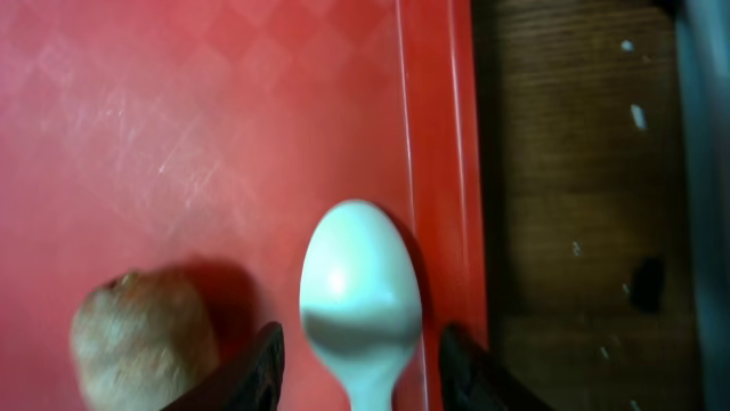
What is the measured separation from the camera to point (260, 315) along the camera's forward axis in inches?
4.36

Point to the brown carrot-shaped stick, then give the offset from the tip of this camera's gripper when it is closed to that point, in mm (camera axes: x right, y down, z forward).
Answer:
(143, 336), offset (-51, -4, -8)

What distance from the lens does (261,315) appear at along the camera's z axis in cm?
11.1

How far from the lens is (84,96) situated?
0.356 ft

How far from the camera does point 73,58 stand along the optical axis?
0.352 ft

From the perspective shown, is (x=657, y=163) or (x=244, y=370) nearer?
(x=244, y=370)

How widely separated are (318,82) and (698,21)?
96 mm

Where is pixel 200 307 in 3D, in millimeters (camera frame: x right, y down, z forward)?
(-43, 28, 99)

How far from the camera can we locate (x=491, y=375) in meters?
0.066

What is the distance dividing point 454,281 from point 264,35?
8.4cm

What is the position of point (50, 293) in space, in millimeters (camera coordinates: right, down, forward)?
(-100, 29, 118)

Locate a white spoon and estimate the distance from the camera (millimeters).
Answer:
[359, 280], 98 millimeters

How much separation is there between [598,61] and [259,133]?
9.3 centimetres

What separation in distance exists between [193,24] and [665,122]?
12.9 cm

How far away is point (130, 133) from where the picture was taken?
10.8 cm

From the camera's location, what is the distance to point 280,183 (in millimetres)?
106

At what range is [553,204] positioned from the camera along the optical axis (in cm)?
10.2

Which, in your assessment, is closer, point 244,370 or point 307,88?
point 244,370
